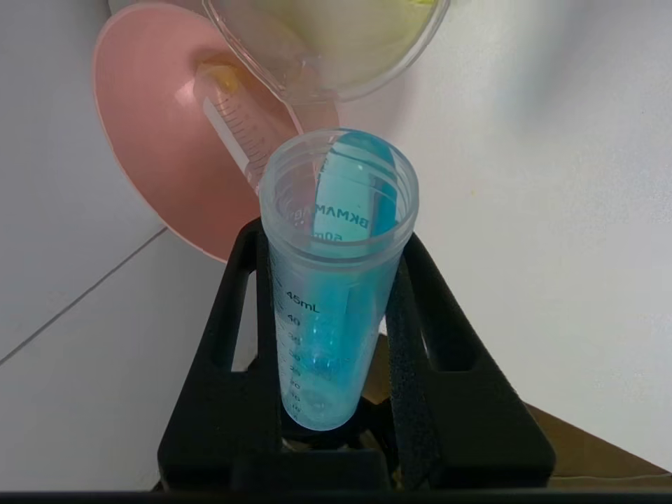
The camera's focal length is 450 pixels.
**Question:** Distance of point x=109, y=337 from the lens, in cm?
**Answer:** ~42.5 cm

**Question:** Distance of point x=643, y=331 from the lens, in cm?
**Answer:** ~26.6 cm

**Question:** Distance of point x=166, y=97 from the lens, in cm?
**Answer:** ~26.9 cm

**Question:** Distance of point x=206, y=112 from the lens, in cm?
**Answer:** ~25.2 cm

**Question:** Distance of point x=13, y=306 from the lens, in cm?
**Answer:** ~31.1 cm

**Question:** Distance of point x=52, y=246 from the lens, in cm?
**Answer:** ~32.4 cm

